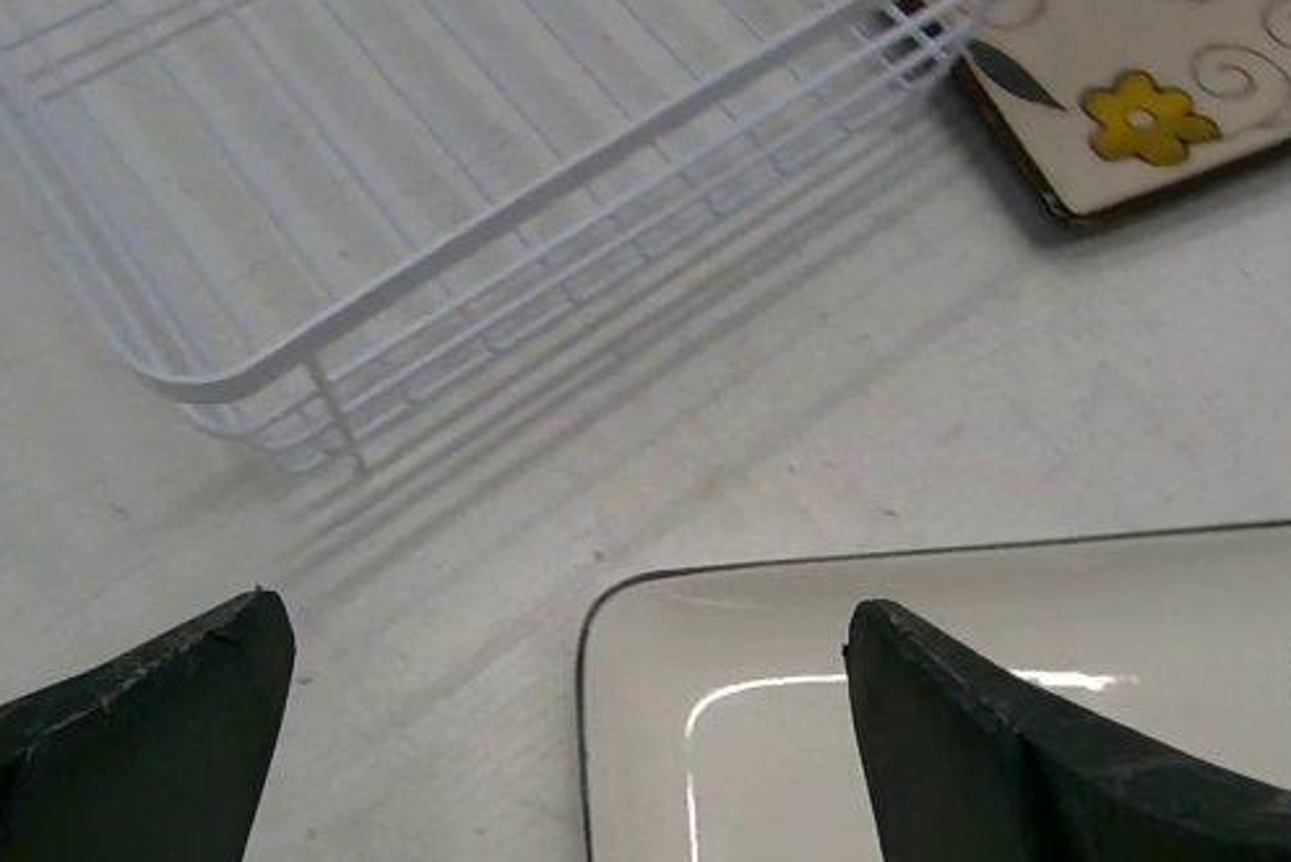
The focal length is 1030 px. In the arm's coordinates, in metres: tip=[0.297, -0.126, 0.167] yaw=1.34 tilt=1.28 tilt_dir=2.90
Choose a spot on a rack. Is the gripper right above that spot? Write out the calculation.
Rack: at (339, 126)
Spot straight below the gripper: (557, 773)
Error right in the picture ≈ -0.084 m
Error up in the picture ≈ 0.226 m
Picture right, in the arm's axes = (cos(yaw), sin(yaw)) = (cos(1.34), sin(1.34)) = (0.229, 0.973)
Picture up, in the arm's axes = (-sin(yaw), cos(yaw)) = (-0.973, 0.229)
Move = error right · picture right + error up · picture up = -0.084 · (0.229, 0.973) + 0.226 · (-0.973, 0.229) = (-0.239, -0.030) m
Target = tip + move = (0.297, -0.126) + (-0.239, -0.030) = (0.058, -0.156) m
Length of the move = √((-0.239)² + (-0.030)²) = 0.241 m
Lined up (within 0.02 m)? 0.241 ≥ 0.02, so no
